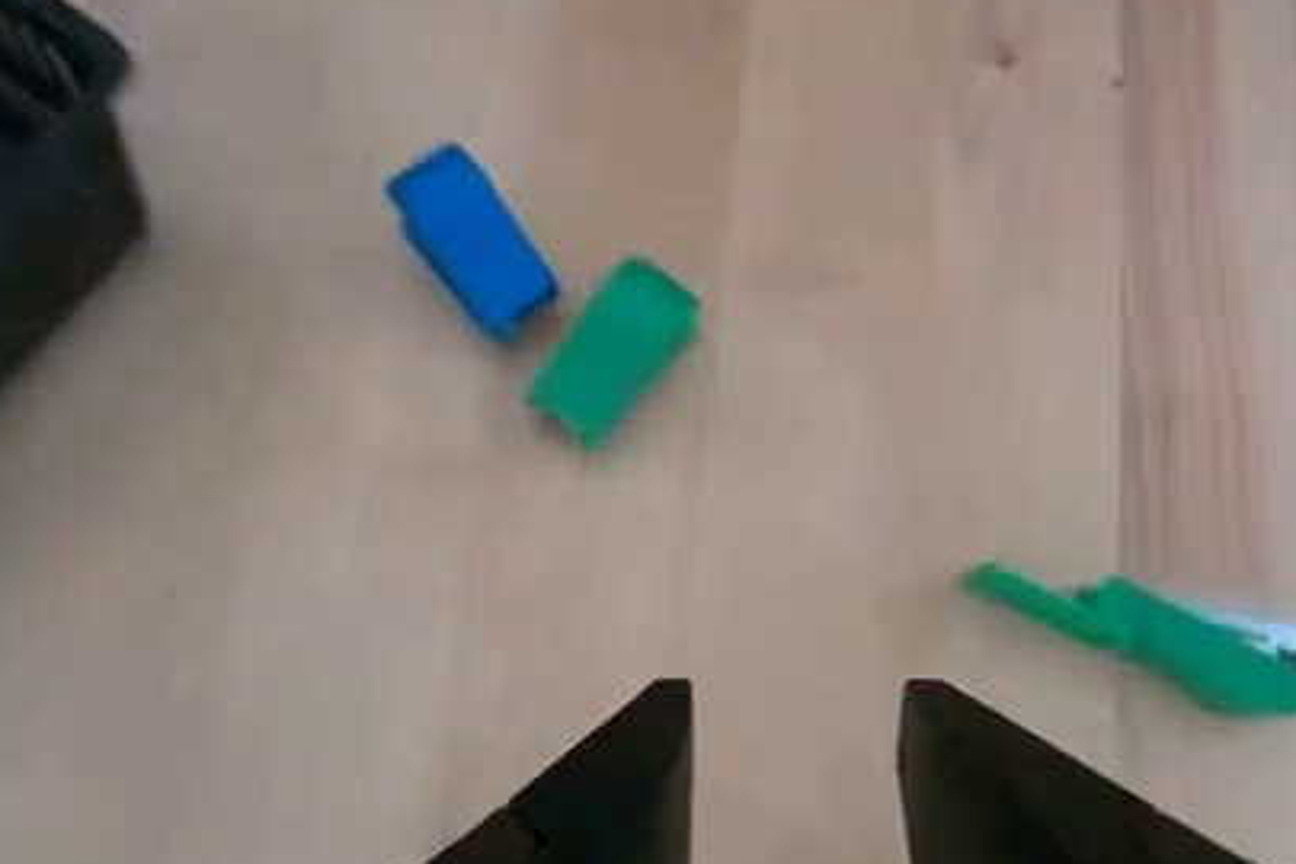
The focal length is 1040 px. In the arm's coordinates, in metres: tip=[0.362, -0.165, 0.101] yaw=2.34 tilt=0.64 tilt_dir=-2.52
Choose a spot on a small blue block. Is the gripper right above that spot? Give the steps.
Small blue block: pixel (465, 232)
Spot straight below the gripper: (695, 784)
Error right in the image: about -0.049 m
Error up in the image: about 0.110 m
Image right, in the arm's axes = (cos(yaw), sin(yaw)) = (cos(2.34), sin(2.34)) = (-0.696, 0.718)
Image up, in the arm's axes = (-sin(yaw), cos(yaw)) = (-0.718, -0.696)
Move = error right * image right + error up * image up = -0.049 * (-0.696, 0.718) + 0.110 * (-0.718, -0.696) = (-0.045, -0.112) m
Goal = tip + move = (0.362, -0.165) + (-0.045, -0.112) = (0.317, -0.277) m
Distance to move = sqrt((-0.045)^2 + (-0.112)^2) = 0.121 m
Lined up (within 0.02 m)? 0.121 >= 0.02, so no
